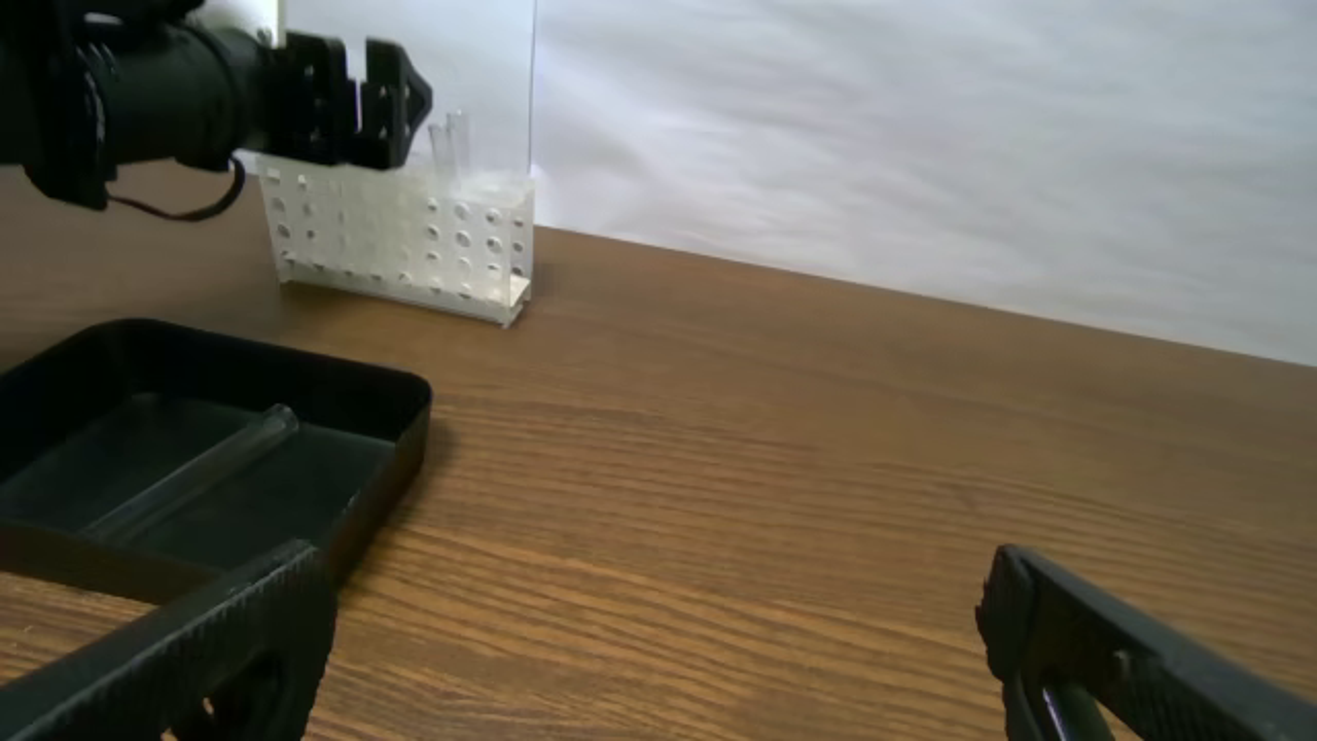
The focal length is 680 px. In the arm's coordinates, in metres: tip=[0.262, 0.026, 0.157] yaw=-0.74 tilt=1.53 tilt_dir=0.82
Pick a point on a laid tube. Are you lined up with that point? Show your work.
Laid tube: at (206, 472)
Spot straight below the gripper: below the image
Gap right in the image ≈ -0.205 m
Gap up in the image ≈ 0.185 m
Image right, in the arm's axes = (cos(yaw), sin(yaw)) = (cos(-0.74), sin(-0.74)) = (0.738, -0.674)
Image up, in the arm's axes = (-sin(yaw), cos(yaw)) = (0.674, 0.738)
Move = gap right × image right + gap up × image up = -0.205 × (0.738, -0.674) + 0.185 × (0.674, 0.738) = (-0.027, 0.275) m
New position = tip + move = (0.262, 0.026) + (-0.027, 0.275) = (0.235, 0.301) m
Distance to move = √((-0.027)² + 0.275²) = 0.276 m
Lined up (within 0.02 m)? 0.276 ≥ 0.02, so no
